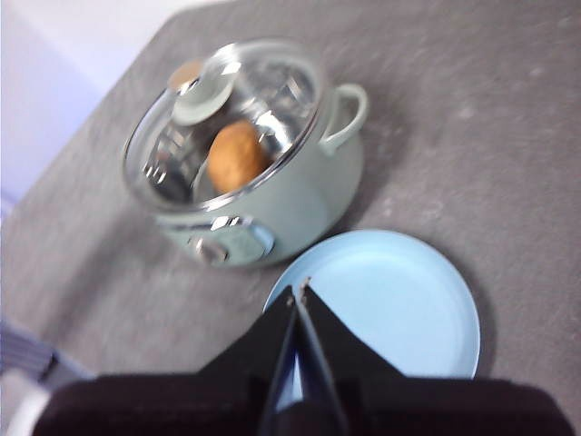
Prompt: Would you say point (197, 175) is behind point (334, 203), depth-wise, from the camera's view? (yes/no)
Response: yes

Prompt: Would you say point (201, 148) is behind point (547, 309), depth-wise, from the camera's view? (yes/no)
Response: yes

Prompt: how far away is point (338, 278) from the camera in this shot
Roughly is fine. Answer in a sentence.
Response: Seen from the camera, point (338, 278) lies at a depth of 42 cm.

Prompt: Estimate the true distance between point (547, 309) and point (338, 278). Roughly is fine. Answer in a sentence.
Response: The estimated distance from point (338, 278) to point (547, 309) is 18 cm.

